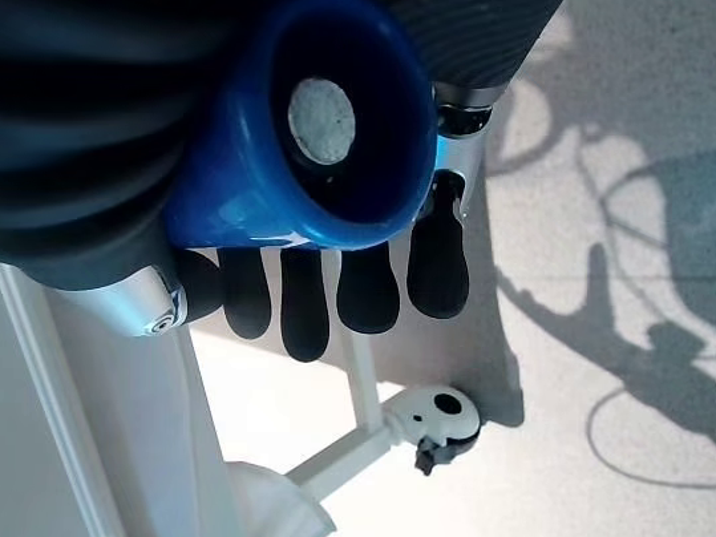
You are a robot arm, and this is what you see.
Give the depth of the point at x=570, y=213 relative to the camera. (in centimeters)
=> 48.1
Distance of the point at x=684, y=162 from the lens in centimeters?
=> 42.1
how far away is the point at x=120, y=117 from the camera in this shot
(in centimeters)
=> 4.9
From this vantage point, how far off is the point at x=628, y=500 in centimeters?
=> 50.6
